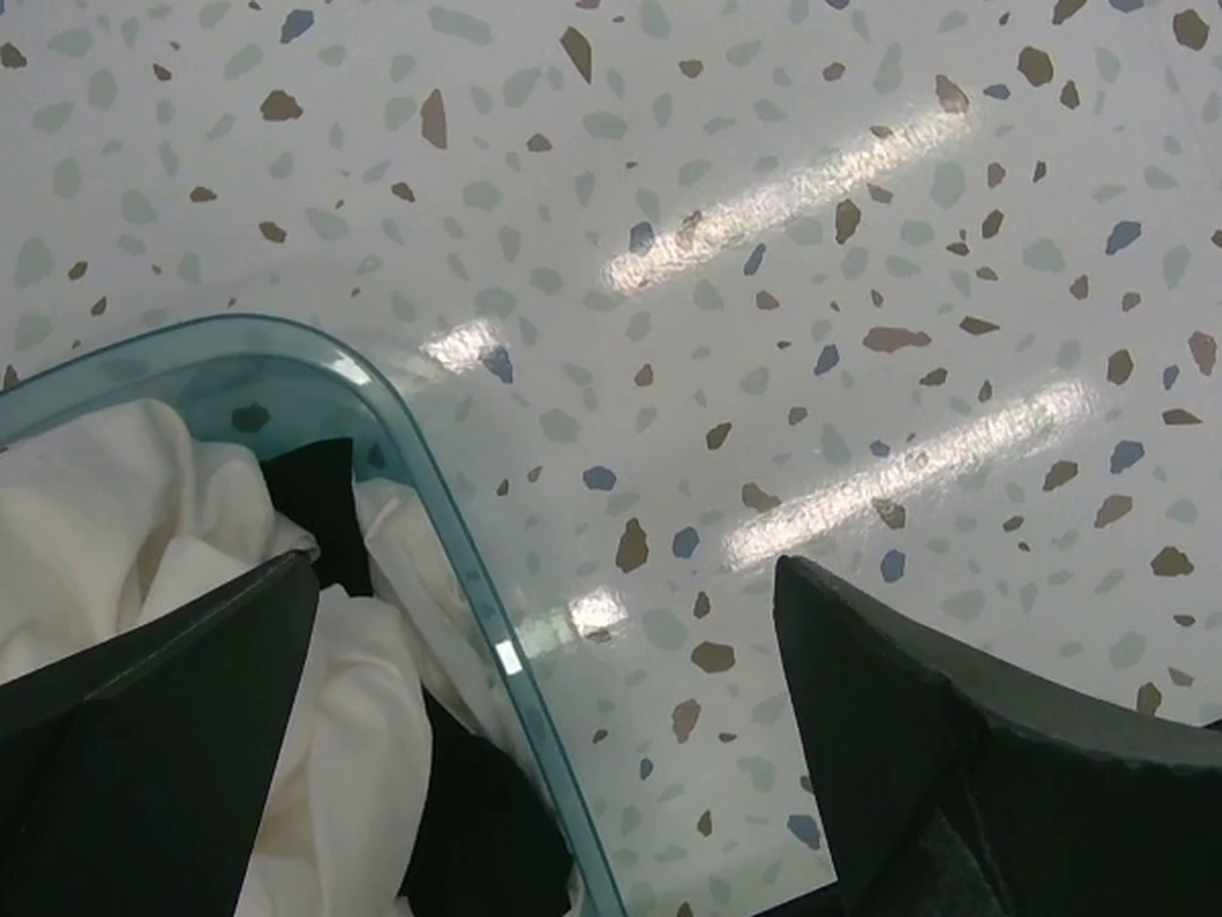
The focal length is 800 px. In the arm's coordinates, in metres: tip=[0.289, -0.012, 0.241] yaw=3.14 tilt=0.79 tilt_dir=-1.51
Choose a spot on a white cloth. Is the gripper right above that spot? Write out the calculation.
White cloth: pixel (104, 521)
Spot straight below the gripper: (589, 463)
Error right in the picture ≈ -0.167 m
Error up in the picture ≈ -0.012 m
Picture right, in the arm's axes = (cos(yaw), sin(yaw)) = (cos(3.14), sin(3.14)) = (-1.000, 0.002)
Picture up, in the arm's axes = (-sin(yaw), cos(yaw)) = (-0.002, -1.000)
Move = error right · picture right + error up · picture up = -0.167 · (-1.000, 0.002) + (-0.012) · (-0.002, -1.000) = (0.167, 0.012) m
New position = tip + move = (0.289, -0.012) + (0.167, 0.012) = (0.456, 0.000) m
Distance to move = √(0.167² + 0.012²) = 0.167 m
Lined up (within 0.02 m)? 0.167 ≥ 0.02, so no
